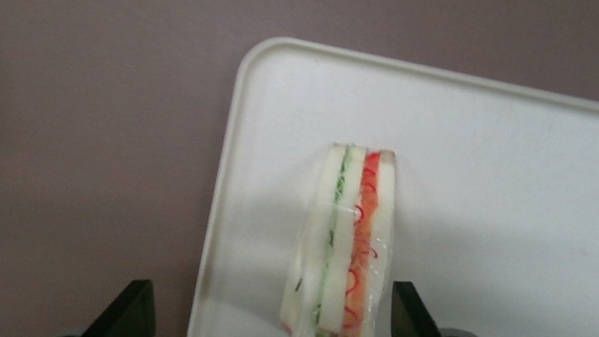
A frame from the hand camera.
Question: whats the distance gripper tips -> the sandwich
Report lengths in millimeters. Digits only. If something is missing from the image, reply "NOT_FOUND".
Answer: 94

